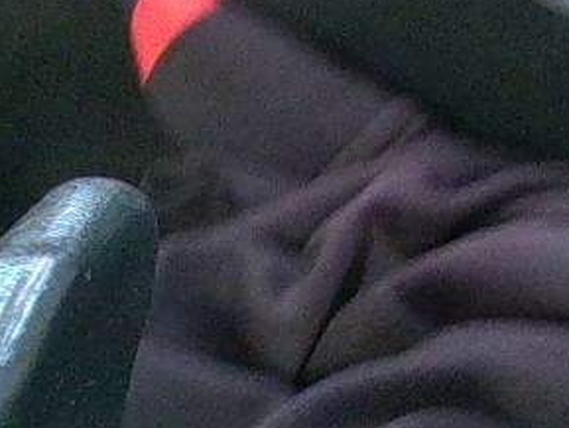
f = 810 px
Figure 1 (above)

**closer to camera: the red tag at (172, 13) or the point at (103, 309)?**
point at (103, 309)

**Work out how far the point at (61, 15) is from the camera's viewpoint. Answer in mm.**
233

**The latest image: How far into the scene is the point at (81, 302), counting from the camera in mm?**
77

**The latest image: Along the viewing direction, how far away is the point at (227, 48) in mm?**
220

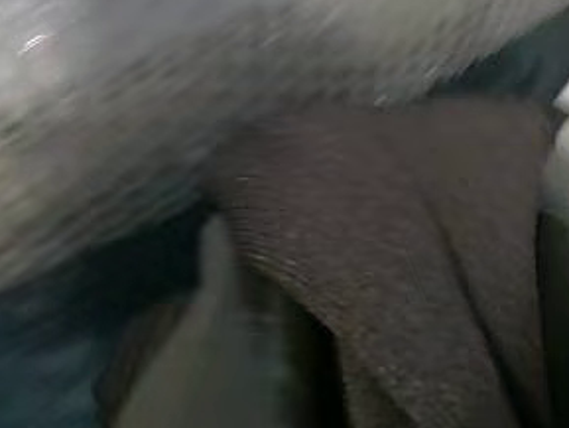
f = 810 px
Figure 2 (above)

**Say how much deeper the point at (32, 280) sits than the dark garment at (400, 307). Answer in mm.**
146

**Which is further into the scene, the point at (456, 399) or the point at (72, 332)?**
point at (72, 332)

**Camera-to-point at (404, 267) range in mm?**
70

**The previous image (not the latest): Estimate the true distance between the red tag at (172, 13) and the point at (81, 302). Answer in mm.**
157

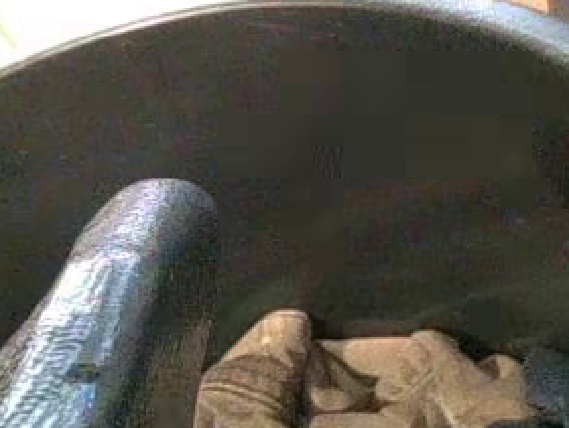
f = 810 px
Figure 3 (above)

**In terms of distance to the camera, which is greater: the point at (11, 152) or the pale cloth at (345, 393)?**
pale cloth at (345, 393)

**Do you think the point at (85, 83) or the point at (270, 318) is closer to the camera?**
point at (85, 83)

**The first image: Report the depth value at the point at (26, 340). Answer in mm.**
68

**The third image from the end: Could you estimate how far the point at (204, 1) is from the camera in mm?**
218

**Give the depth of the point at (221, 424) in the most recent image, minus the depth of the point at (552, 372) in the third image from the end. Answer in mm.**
158

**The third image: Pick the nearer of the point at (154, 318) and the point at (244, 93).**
point at (154, 318)

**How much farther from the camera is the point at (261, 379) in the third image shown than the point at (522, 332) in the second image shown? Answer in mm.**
218

